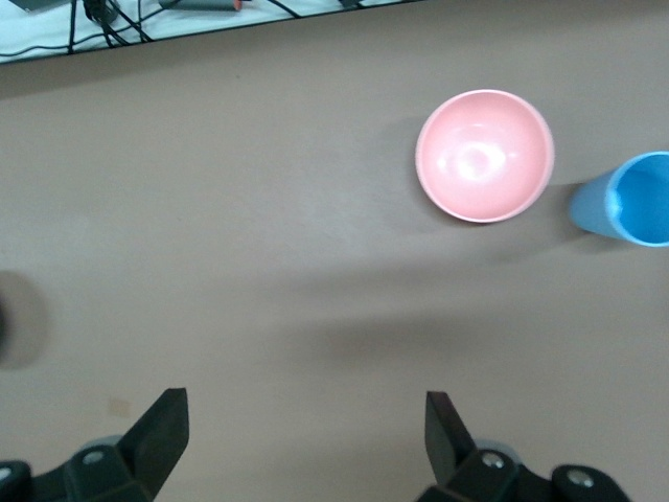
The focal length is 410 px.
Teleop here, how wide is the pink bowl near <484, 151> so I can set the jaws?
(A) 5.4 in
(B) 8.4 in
A
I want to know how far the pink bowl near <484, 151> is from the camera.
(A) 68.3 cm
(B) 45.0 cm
B
